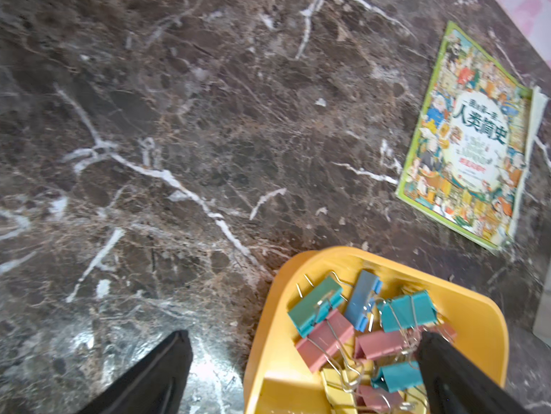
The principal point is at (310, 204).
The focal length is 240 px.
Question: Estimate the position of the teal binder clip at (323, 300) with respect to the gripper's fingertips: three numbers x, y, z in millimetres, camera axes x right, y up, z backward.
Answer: (17, -27, -122)

